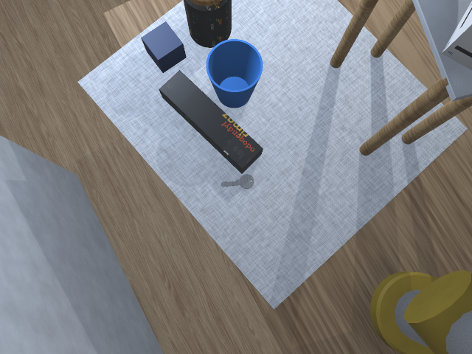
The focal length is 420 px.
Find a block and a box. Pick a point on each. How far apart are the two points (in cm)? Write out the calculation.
Block: pixel (164, 47), depth: about 65.4 cm
Box: pixel (211, 122), depth: about 64.3 cm
Difference across the image: about 13.9 cm
Depth difference = 65.4 - 64.3 = 1.1 cm
Straight-line distance = sqrt(difference across the image^2 + depth difference^2) = sqrt(13.9^2 + 1.1^2) = 13.9 cm
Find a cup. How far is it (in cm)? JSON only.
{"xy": [234, 71], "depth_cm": 67.7}
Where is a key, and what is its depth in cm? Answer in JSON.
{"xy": [241, 181], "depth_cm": 66.1}
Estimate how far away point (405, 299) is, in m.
0.583
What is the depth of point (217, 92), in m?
0.633
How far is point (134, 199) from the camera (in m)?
1.377
